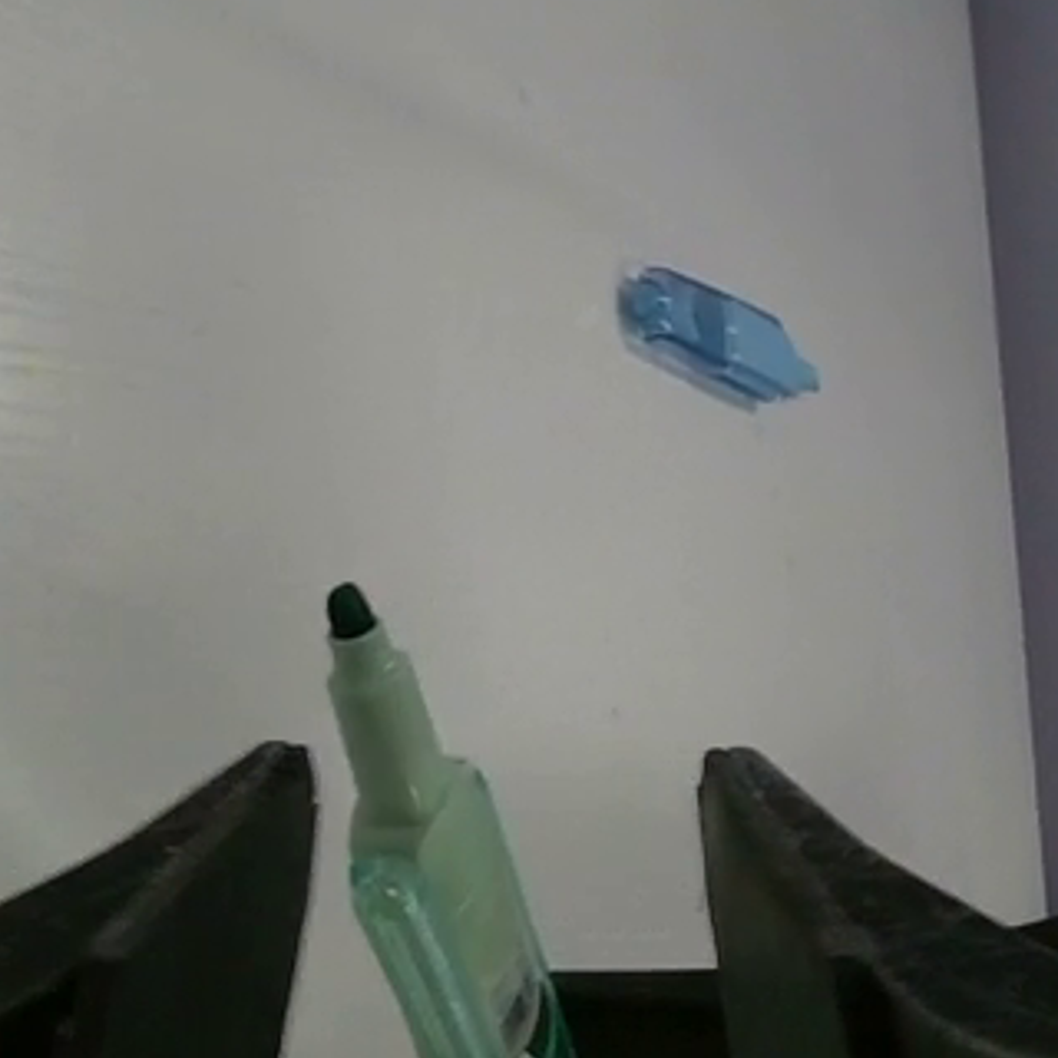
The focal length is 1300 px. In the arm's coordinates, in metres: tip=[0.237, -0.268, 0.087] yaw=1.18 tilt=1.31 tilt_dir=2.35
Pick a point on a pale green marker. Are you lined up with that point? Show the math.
Pale green marker: at (431, 871)
Going straight down, the gripper lands at: (73, 800)
Error right in the picture ≈ 0.013 m
Error up in the picture ≈ -0.011 m
Picture right, in the arm's axes = (cos(yaw), sin(yaw)) = (cos(1.18), sin(1.18)) = (0.381, 0.925)
Picture up, in the arm's axes = (-sin(yaw), cos(yaw)) = (-0.925, 0.381)
Move = error right * picture right + error up * picture up = 0.013 * (0.381, 0.925) + (-0.011) * (-0.925, 0.381) = (0.015, 0.008) m
Target = tip + move = (0.237, -0.268) + (0.015, 0.008) = (0.252, -0.260) m
Distance to move = sqrt(0.015^2 + 0.008^2) = 0.017 m
Lined up (within 0.02 m)? 0.017 < 0.02, so yes
